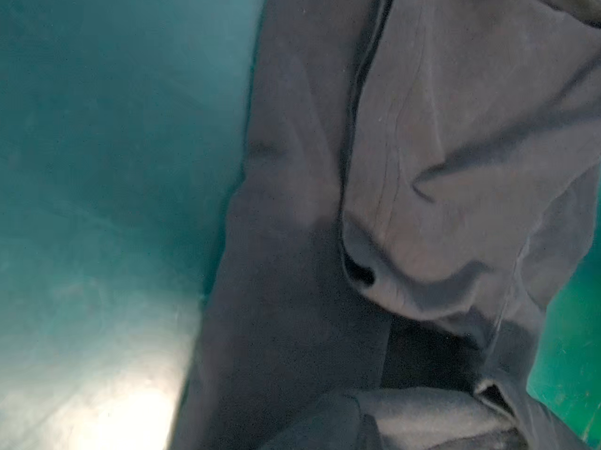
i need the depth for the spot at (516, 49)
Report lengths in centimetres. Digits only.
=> 16.1
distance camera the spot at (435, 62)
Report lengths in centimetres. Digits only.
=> 14.9
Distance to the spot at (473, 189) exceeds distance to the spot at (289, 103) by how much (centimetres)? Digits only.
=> 2.7
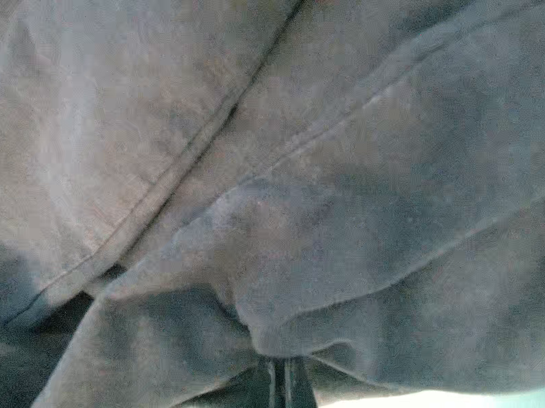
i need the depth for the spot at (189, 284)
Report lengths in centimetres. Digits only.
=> 8.5
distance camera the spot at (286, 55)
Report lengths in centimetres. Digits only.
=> 6.8
